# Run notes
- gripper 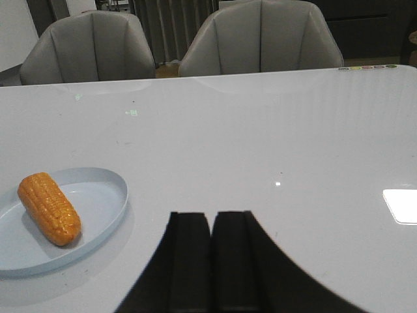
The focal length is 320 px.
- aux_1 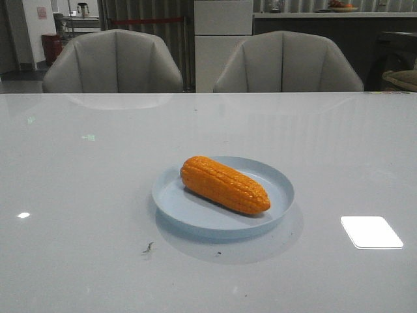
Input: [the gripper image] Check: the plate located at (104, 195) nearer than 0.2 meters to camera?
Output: No.
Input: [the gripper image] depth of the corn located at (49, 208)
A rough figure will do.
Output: 0.36 meters.
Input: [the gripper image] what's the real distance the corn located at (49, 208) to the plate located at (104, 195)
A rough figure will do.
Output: 0.08 meters.
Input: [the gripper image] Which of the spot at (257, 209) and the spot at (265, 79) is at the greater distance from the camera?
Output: The spot at (265, 79).
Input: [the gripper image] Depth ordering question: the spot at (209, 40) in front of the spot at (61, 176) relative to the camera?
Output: No.
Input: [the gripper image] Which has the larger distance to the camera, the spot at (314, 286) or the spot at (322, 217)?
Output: The spot at (322, 217).
